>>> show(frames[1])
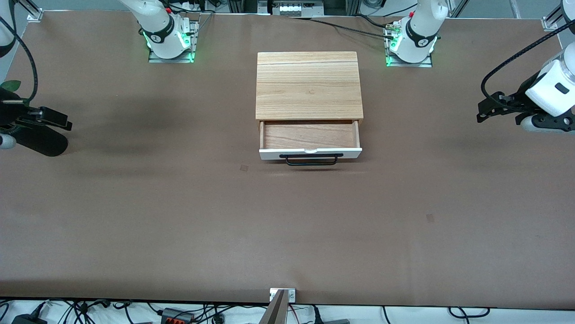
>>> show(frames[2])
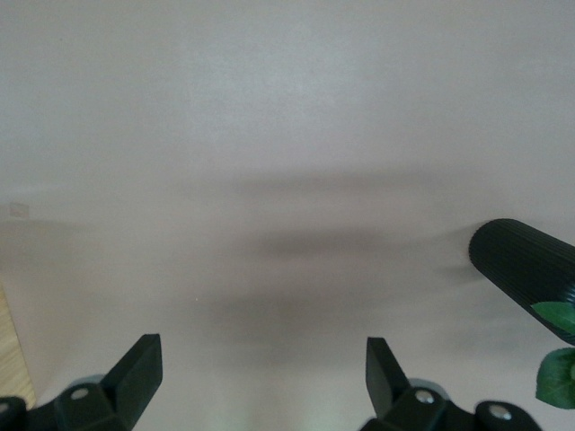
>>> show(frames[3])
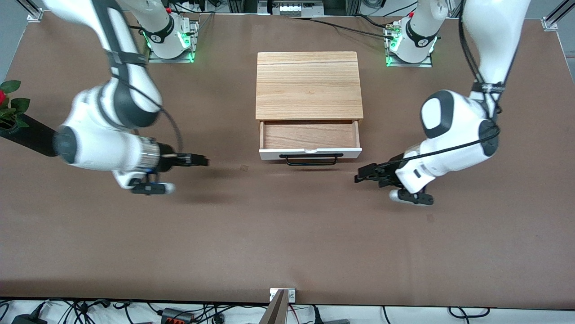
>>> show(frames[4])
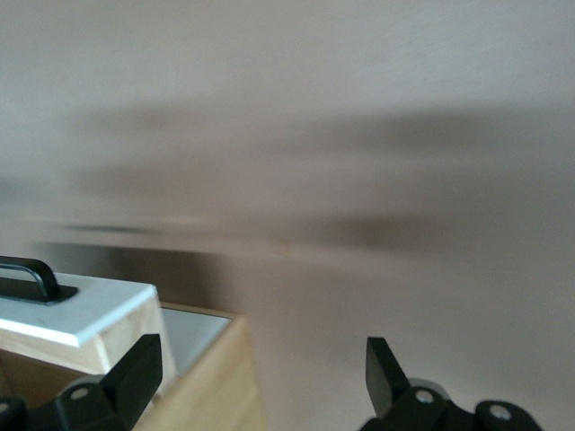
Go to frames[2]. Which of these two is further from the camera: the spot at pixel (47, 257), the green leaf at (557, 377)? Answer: The spot at pixel (47, 257).
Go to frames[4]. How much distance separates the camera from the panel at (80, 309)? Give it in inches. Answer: 10.6 in.
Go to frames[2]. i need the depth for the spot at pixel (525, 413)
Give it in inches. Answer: 3.8 in.
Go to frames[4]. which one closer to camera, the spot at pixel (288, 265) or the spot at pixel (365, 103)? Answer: The spot at pixel (365, 103).
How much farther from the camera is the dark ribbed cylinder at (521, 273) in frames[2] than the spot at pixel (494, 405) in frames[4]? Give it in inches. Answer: 12.2 in.
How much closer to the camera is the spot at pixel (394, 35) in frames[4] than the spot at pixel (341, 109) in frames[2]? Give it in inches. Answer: 8.3 in.
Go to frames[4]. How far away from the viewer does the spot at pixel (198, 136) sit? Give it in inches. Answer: 14.7 in.
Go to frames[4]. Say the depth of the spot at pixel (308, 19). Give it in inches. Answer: 11.6 in.
